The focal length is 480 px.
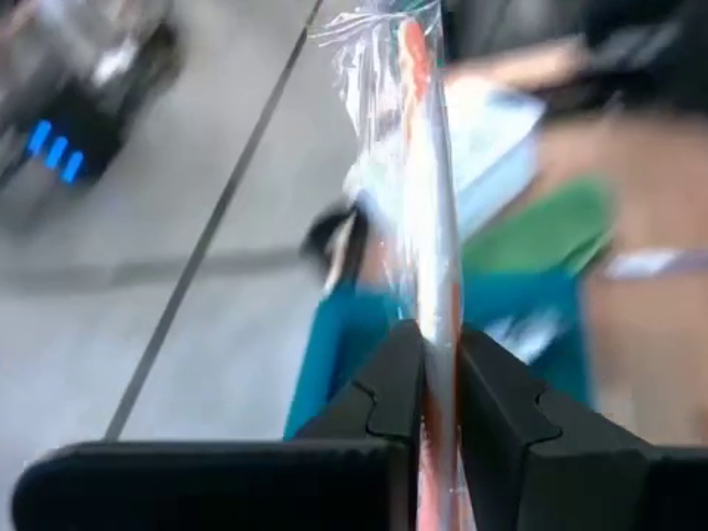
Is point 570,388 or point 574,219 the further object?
point 574,219

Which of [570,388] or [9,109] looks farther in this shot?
[9,109]

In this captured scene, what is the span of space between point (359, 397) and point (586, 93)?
2.237 ft

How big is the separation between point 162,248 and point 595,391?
8.196 ft

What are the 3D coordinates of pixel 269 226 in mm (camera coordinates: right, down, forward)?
(-399, -186, 2329)

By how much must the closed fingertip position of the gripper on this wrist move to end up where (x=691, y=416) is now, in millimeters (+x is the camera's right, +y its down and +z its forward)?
(249, 100, 247)

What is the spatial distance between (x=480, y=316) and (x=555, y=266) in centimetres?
9.8

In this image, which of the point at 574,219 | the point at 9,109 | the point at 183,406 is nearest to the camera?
the point at 574,219

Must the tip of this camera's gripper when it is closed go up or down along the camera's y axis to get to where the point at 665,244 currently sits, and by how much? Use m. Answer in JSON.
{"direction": "up", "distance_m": 0.042}

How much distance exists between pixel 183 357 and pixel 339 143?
1.319 metres

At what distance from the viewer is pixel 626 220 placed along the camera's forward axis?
1.607 feet

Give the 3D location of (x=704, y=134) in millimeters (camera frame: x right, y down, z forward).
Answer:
(405, -151, 518)

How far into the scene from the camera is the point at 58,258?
2.957 meters

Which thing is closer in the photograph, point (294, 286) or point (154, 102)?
point (294, 286)

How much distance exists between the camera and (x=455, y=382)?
8.8 centimetres

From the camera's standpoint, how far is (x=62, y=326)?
2487mm

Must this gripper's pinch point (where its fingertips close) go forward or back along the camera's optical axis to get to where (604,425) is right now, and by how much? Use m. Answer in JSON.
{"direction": "back", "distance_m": 0.049}

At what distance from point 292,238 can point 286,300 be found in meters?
0.358

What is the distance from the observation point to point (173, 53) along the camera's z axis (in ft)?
14.495

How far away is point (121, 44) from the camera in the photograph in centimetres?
397.2

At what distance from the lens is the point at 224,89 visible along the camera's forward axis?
3.602m

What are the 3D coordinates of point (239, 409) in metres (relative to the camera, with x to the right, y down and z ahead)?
(-0.396, 0.504, 1.703)

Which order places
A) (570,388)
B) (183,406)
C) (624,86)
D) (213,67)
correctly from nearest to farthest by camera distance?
(570,388)
(624,86)
(183,406)
(213,67)

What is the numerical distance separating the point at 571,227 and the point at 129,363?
204.0 centimetres

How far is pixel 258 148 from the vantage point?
112.56 inches

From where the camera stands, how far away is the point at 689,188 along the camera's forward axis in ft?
1.581

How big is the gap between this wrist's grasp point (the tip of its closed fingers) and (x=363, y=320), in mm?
411
